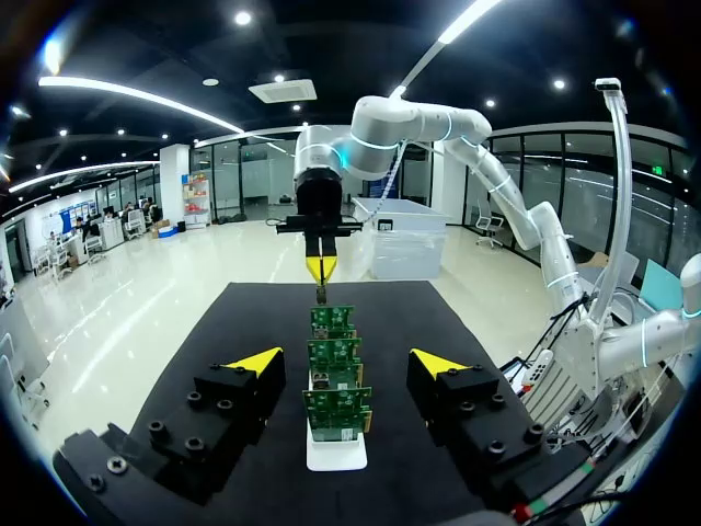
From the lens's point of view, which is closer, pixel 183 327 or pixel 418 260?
pixel 183 327

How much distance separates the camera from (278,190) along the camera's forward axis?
5.361m

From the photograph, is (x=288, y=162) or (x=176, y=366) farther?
(x=288, y=162)

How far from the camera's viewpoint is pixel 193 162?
4.688 metres

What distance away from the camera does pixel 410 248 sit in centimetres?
251.8

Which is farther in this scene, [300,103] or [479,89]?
[300,103]

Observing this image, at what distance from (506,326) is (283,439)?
2.263 metres

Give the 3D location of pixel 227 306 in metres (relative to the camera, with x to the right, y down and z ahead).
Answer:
(-0.357, 0.112, 0.581)

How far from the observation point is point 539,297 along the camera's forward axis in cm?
229.7

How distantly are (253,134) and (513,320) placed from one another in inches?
250.61

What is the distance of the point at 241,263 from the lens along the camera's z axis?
303.5 cm

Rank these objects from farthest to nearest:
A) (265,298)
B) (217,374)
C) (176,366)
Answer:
(265,298) > (176,366) > (217,374)

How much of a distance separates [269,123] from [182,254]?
3614 millimetres

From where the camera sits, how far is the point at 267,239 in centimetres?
414.5

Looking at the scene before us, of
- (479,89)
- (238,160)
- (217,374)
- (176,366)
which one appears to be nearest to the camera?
(217,374)

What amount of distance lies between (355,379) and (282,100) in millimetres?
4184

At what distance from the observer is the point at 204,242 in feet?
13.167

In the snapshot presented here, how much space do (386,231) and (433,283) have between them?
891mm

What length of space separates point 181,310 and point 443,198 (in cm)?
538.7

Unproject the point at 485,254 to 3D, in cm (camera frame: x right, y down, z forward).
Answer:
(254.0, -23.3, 388.1)

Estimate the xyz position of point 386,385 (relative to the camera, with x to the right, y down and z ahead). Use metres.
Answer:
(0.059, 0.211, 0.370)

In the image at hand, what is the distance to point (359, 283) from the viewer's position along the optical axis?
775 millimetres

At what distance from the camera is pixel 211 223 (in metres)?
5.338
